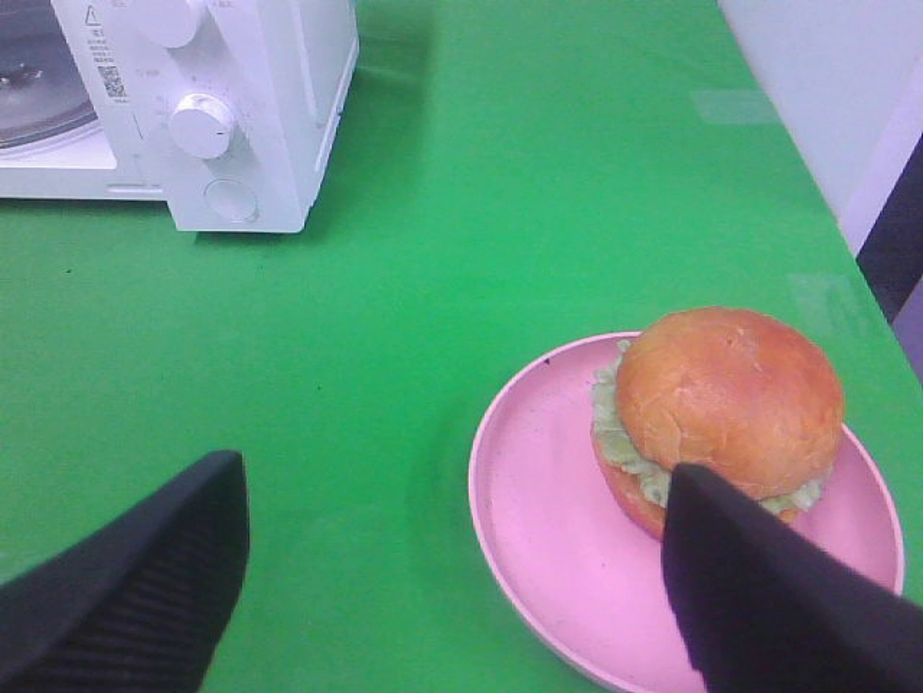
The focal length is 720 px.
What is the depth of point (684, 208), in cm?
54.8
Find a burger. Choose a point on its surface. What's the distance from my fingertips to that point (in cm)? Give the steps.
Where the fingertips would meet: pixel (464, 508), depth ≈ 12.0 cm
Burger: pixel (721, 412), depth ≈ 28.6 cm
Ahead = object depth − fingertip depth = 28.6 − 12.0 = 16.6 cm
Right of the fingertips ≈ 10.2 cm
Down from the fingertips ≈ 0.5 cm
Total distance = √(ahead² + right² + down²) = √(16.6² + 10.2² + 0.5²) = 19.5 cm
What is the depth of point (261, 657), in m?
0.331
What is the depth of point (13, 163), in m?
0.480
